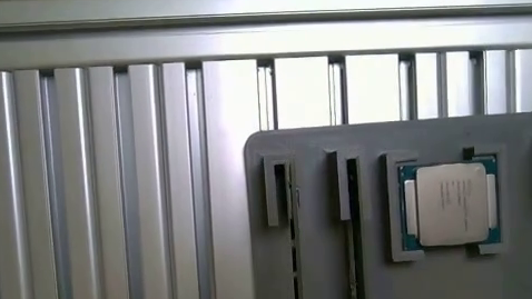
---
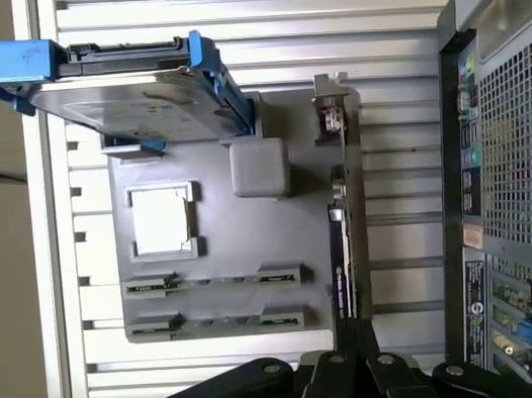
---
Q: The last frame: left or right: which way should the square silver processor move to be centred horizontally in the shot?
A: right
